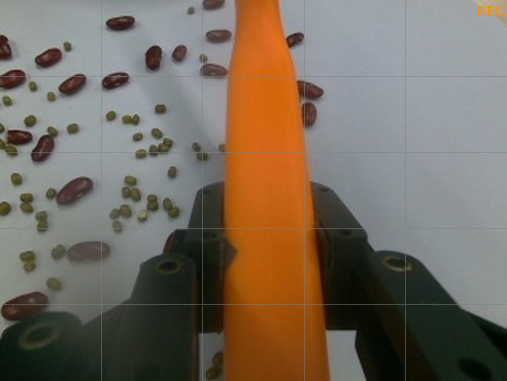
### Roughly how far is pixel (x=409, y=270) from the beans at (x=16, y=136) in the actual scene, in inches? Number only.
6.7

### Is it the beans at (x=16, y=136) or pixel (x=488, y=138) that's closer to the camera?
beans at (x=16, y=136)

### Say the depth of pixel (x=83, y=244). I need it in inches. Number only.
5.3

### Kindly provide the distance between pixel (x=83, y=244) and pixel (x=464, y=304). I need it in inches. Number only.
6.4

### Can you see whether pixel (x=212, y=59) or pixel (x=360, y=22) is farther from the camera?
pixel (x=360, y=22)

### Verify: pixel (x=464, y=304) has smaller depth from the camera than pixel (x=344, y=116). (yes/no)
Yes

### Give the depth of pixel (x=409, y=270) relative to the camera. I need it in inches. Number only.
2.7

